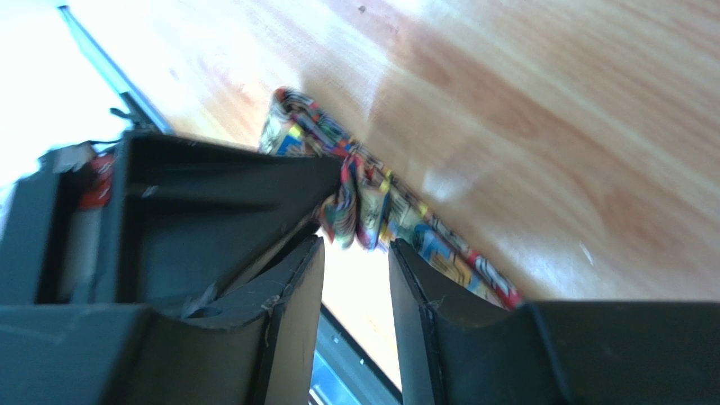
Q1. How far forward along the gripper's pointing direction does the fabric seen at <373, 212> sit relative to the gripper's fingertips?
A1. 1.7cm or so.

